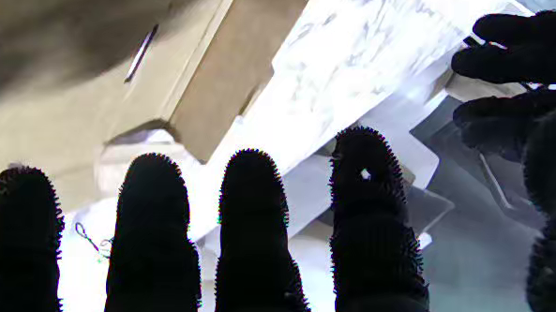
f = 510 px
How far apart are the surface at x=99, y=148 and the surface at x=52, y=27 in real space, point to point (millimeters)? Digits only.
89
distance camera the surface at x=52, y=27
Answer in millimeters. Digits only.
152
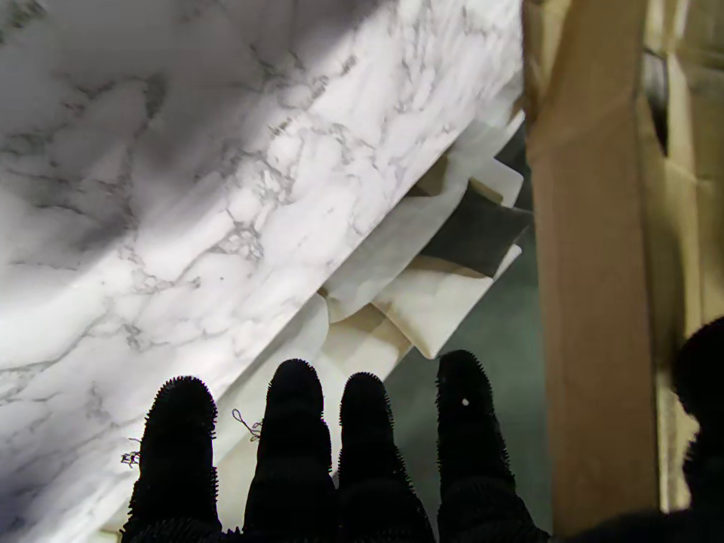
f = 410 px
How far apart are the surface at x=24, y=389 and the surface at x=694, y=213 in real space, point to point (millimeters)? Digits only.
258
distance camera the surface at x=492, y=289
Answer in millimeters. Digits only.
770
